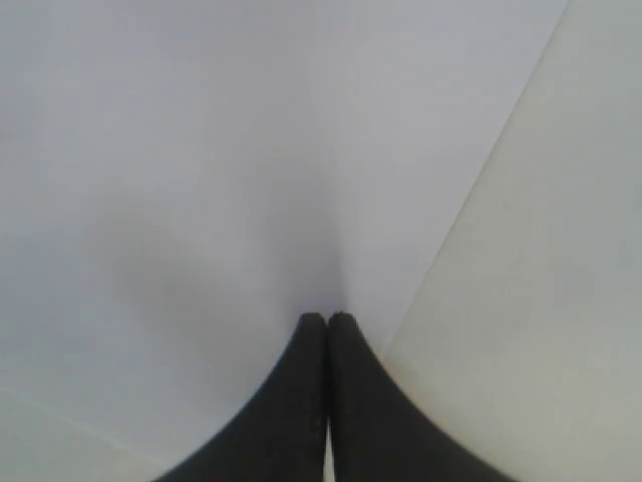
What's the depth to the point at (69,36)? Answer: 12.7 centimetres
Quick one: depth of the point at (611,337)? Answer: 12.9 centimetres
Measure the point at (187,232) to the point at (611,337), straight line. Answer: 11.3 centimetres
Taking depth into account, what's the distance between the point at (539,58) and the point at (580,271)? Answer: 5.6 centimetres
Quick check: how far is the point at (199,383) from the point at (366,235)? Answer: 5.7 centimetres
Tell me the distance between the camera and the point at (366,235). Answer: 12.7 centimetres
